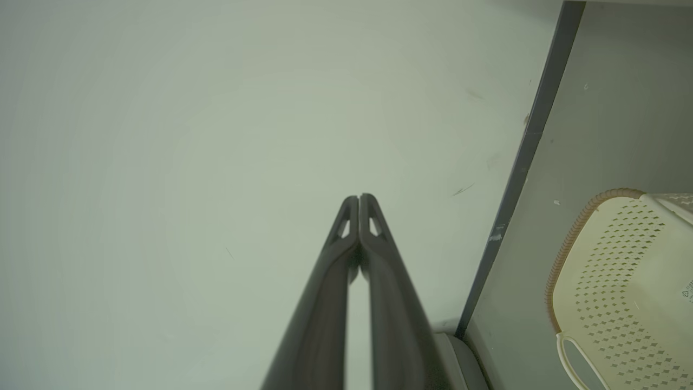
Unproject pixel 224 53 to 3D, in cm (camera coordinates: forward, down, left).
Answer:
(42.5, -22.7, 20.0)

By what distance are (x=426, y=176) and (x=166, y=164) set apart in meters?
0.560

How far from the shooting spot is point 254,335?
774 mm

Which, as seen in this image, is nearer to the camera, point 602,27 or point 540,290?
point 602,27

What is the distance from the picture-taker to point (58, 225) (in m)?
0.514

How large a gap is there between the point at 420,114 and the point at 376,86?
0.376 feet

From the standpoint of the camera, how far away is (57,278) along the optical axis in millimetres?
565

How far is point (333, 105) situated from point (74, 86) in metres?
0.422

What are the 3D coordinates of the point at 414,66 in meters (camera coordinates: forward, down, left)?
(0.486, -0.232, -0.121)

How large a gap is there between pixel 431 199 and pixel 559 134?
0.946 ft

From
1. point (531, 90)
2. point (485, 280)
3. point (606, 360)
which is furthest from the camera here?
point (485, 280)

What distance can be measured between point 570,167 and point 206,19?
2.255 feet

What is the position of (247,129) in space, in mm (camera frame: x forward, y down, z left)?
(504, -123, 191)

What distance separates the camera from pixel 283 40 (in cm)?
42.8

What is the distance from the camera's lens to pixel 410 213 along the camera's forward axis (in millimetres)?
677

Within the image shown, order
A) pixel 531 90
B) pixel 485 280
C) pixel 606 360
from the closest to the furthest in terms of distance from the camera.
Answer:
pixel 606 360 → pixel 531 90 → pixel 485 280

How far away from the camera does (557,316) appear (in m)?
0.431

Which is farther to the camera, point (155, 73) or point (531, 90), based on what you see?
point (531, 90)

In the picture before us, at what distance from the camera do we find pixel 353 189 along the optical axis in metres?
0.617

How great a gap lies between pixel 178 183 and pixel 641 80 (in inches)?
31.64

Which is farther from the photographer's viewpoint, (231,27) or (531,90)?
(531,90)

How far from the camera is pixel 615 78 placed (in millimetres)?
401

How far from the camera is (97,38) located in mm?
375
